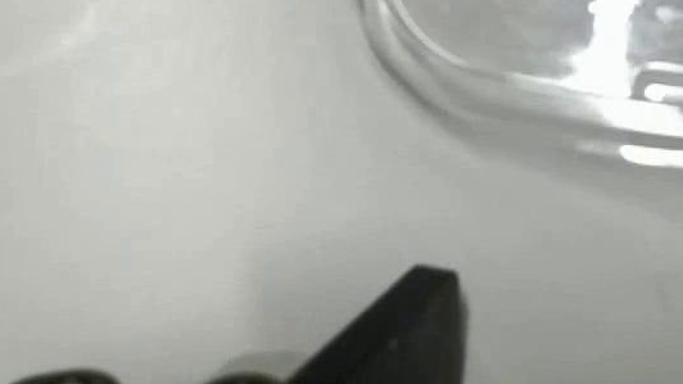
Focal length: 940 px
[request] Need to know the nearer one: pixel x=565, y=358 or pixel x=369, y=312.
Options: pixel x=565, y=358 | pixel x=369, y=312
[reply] pixel x=369, y=312
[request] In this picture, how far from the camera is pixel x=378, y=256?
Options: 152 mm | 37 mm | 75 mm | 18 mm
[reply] 152 mm
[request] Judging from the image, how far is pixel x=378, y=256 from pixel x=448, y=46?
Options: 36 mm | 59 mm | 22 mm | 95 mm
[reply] 36 mm
